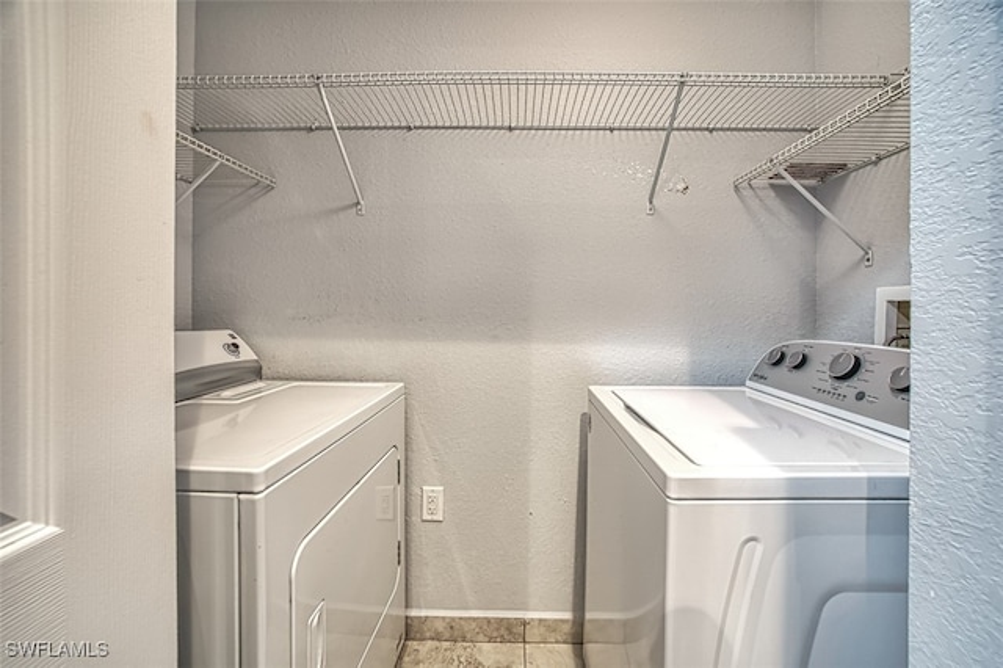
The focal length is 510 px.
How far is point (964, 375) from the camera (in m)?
0.560
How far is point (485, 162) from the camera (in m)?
1.677
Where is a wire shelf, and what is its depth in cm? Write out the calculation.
Location: (522, 104)
Endpoints: (177, 98), (886, 85)
Span in pixels = √((886 − 177)² + (98 − 85)²) = 709 px
Actual span ≈ 226.0 cm
Distance from the camera = focal length × actual span / span in pixels = 510 × 226.0 / 709 = 162.6 cm
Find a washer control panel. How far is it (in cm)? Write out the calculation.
Location: (840, 381)
Endpoints: (757, 364), (908, 395)
Span in pixels = √((908 − 757)² + (395 − 364)²) = 154 px
Actual span ≈ 34.5 cm
Distance from the camera = focal length × actual span / span in pixels = 510 × 34.5 / 154 = 114.3 cm
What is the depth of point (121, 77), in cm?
67.4
